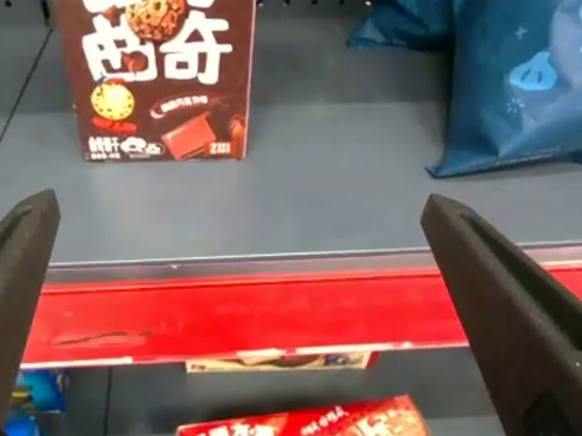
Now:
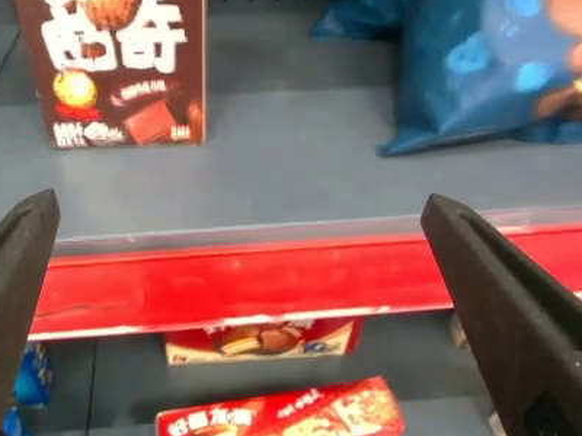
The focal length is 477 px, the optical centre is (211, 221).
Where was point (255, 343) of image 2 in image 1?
[275, 355]
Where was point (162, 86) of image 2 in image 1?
[204, 100]
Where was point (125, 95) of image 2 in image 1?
[165, 108]
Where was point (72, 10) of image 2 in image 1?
[113, 19]
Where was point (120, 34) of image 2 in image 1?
[163, 45]
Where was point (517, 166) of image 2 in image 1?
[580, 192]
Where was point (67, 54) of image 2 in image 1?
[106, 64]
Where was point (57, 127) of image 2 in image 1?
[92, 140]
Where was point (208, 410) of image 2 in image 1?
[230, 425]
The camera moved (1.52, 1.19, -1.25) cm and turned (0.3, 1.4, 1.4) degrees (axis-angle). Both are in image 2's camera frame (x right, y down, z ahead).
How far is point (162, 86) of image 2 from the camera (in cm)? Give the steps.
Same point in image 1: (204, 100)
Lens distortion: small
With the camera's turn undone = (204, 100) rotated by (-0.3, -1.4, -1.4) degrees = (189, 103)
Shift in x = 189 - 162 = 27 px
Pixels from centre = 189 - 211 = -22 px
Depth = (focal length * move right - pixels from centre * move ahead) / shift = (477 * 1.52 - (-22) * (-1.25)) / 27 = (725.04 - 27.5) / 27 = 697.54 / 27 = 25.8 cm
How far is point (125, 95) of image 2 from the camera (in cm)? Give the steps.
Same point in image 1: (165, 108)
Lens distortion: small
With the camera's turn undone = (165, 108) rotated by (-0.3, -1.4, -1.4) degrees = (151, 112)
Shift in x = 151 - 125 = 26 px
Pixels from centre = 151 - 211 = -60 px
Depth = (focal length * move right - pixels from centre * move ahead) / shift = (477 * 1.52 - (-60) * (-1.25)) / 26 = (725.04 - 75) / 26 = 650.04 / 26 = 25.0 cm
